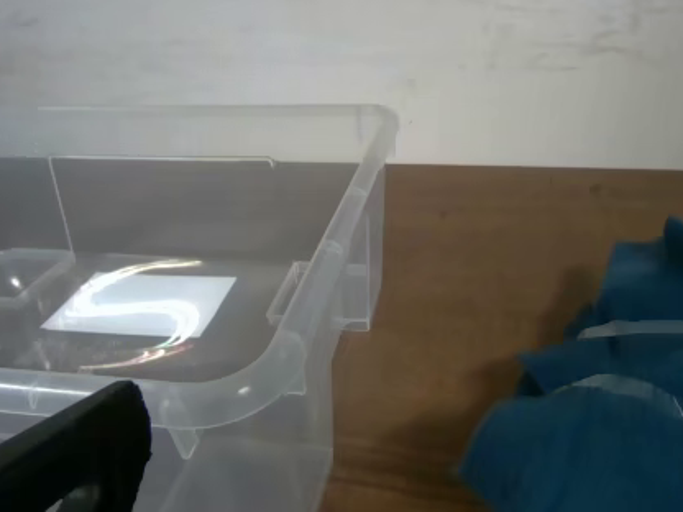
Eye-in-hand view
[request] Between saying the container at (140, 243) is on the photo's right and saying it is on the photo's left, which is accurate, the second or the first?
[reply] the second
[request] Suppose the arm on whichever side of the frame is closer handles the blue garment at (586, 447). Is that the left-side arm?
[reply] no
